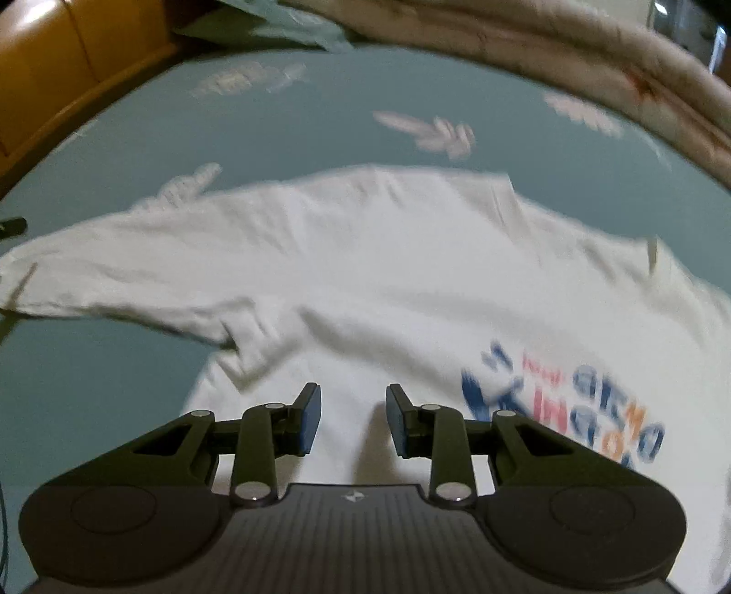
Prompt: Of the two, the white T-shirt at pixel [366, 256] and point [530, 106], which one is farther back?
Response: Point [530, 106].

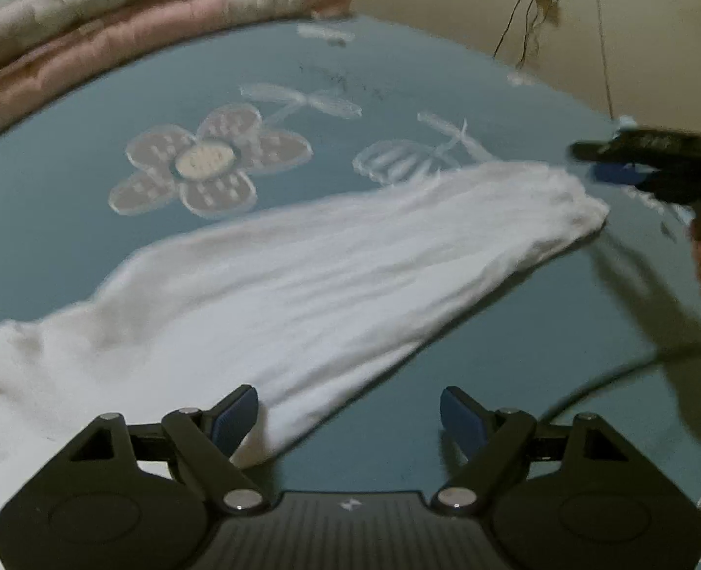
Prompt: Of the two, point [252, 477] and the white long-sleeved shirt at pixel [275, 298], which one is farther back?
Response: The white long-sleeved shirt at pixel [275, 298].

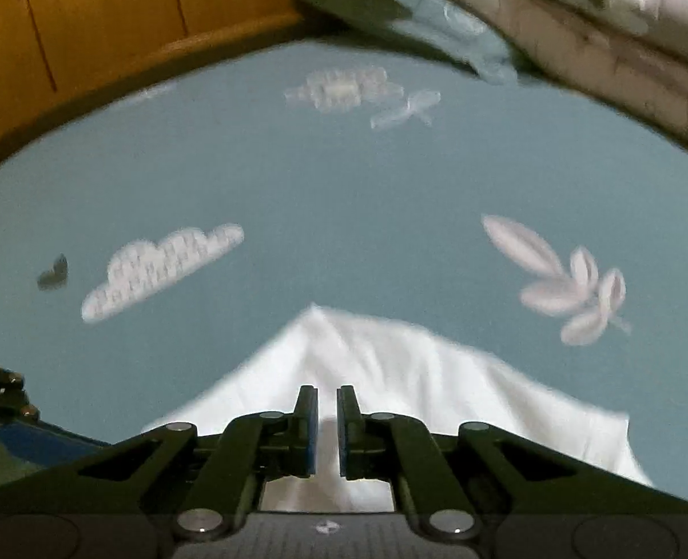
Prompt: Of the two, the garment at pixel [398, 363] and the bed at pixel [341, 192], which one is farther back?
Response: The bed.

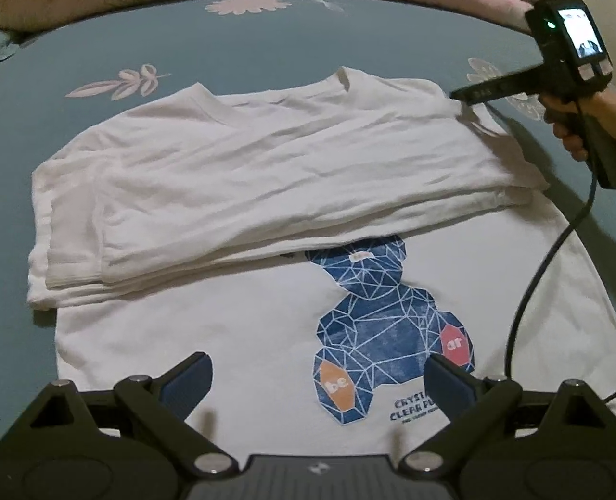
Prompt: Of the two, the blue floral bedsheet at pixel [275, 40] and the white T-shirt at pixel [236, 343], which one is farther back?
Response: The blue floral bedsheet.

